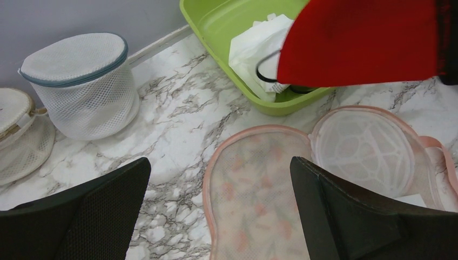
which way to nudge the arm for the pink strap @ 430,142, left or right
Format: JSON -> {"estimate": "right"}
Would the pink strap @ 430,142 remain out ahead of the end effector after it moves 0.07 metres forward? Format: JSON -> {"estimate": true}
